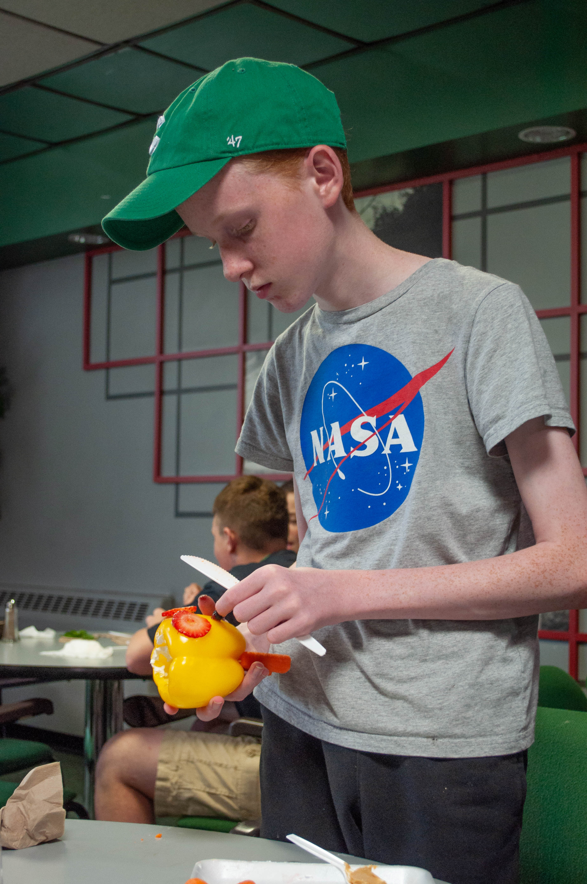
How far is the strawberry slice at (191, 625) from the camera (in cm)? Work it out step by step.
Edges: (172, 616), (208, 632)
Actual span ≈ 4.1 cm
Span in pixels = √((208 − 172)² + (632 − 616)²) = 39 px
Focal length ≈ 800 px
Depth = focal length × actual span / span in pixels = 800 × 4.1 / 39 = 84.1 cm
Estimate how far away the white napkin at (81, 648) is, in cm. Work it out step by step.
Edges: (42, 651), (112, 654)
Actual span ≈ 24.7 cm
Span in pixels = √((112 − 42)² + (654 − 651)²) = 70 px
Depth = focal length × actual span / span in pixels = 800 × 24.7 / 70 = 282.3 cm
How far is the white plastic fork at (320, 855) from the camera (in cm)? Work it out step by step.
Edges: (288, 834), (345, 876)
Actual span ≈ 6.4 cm
Span in pixels = √((345 − 288)² + (876 − 834)²) = 71 px
Depth = focal length × actual span / span in pixels = 800 × 6.4 / 71 = 72.1 cm
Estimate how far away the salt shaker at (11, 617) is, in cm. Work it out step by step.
Edges: (13, 599), (9, 642)
Actual span ≈ 17.1 cm
Span in pixels = √((13 − 9)² + (642 − 599)²) = 43 px
Depth = focal length × actual span / span in pixels = 800 × 17.1 / 43 = 318.1 cm
